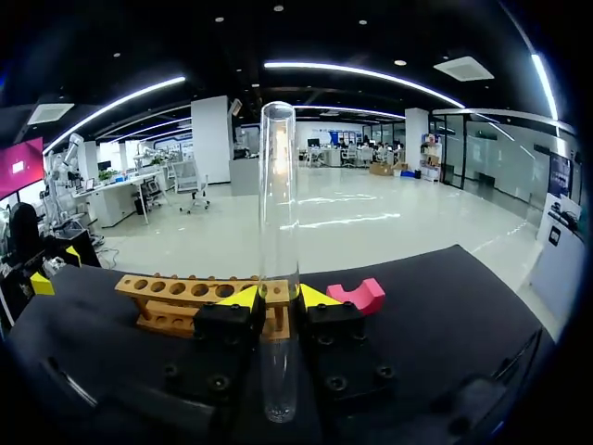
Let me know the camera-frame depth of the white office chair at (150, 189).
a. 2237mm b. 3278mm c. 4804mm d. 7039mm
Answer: b. 3278mm
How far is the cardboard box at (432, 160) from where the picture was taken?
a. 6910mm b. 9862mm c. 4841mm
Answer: c. 4841mm
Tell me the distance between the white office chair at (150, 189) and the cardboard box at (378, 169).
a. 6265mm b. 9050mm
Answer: a. 6265mm
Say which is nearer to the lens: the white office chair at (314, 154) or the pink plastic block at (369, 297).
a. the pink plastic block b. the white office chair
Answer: a. the pink plastic block
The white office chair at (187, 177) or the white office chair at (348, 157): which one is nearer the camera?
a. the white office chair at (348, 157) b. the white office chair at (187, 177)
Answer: b. the white office chair at (187, 177)
